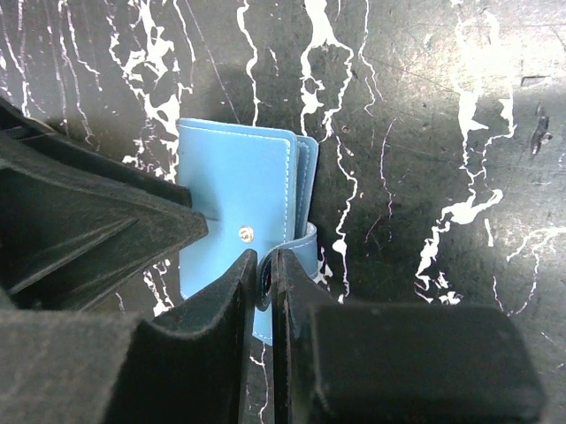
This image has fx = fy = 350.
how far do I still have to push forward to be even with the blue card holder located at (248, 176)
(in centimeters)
4 cm
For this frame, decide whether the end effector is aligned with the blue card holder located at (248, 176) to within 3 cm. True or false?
True
